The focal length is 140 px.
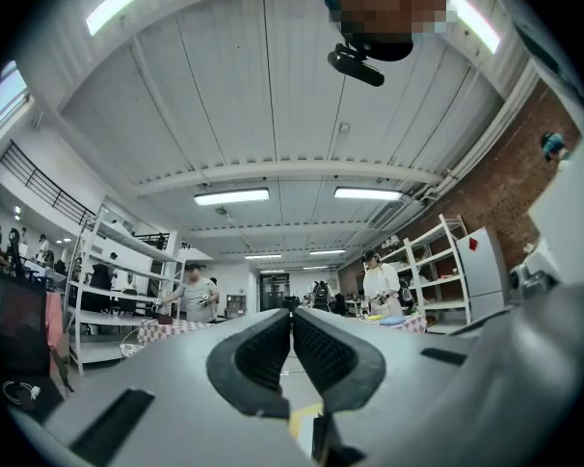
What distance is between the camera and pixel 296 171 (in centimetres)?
195.0

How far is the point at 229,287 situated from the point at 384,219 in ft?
18.470

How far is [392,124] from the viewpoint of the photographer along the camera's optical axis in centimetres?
144.7

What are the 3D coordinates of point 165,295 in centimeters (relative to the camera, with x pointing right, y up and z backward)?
(-273.1, -131.9, -237.6)

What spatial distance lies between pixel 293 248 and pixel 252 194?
345.2 cm

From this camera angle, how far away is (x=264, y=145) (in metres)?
1.742

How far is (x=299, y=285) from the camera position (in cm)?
570.9

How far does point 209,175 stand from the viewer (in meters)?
1.863

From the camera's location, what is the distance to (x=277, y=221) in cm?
364.5

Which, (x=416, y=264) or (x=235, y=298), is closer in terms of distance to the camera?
(x=416, y=264)

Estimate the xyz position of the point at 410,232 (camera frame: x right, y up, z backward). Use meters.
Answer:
(3.360, 0.045, -3.487)

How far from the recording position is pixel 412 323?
39.93 inches

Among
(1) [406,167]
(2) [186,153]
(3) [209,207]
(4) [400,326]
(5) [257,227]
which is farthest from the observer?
(5) [257,227]

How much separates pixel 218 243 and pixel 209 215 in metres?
1.546

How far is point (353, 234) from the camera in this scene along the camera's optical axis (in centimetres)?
454.7

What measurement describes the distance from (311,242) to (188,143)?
4.167m

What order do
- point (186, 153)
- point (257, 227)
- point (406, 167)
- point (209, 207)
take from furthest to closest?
point (257, 227) → point (209, 207) → point (406, 167) → point (186, 153)

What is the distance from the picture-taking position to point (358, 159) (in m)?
2.011

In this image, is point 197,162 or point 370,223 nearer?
point 197,162

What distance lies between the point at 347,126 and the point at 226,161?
1.685m

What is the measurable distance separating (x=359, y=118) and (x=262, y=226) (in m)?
3.094

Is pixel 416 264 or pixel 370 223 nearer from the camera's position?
pixel 416 264

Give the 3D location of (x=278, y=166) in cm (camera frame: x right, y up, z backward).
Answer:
(-18.0, 94.9, -193.0)
